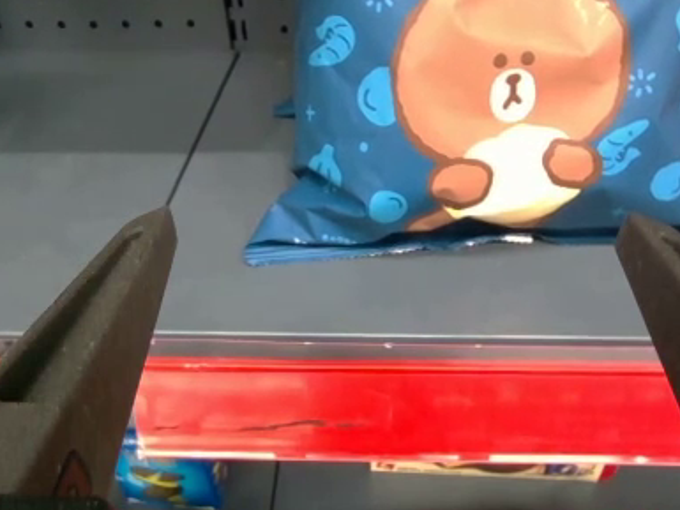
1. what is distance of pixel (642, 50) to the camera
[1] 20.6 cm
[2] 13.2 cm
1
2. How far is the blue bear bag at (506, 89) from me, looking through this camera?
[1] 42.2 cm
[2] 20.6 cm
2
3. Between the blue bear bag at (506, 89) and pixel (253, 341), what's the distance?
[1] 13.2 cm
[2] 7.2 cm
1
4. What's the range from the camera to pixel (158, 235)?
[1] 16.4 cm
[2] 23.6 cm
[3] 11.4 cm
3
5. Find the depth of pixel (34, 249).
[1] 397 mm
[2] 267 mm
2
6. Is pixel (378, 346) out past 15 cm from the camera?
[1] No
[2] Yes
2
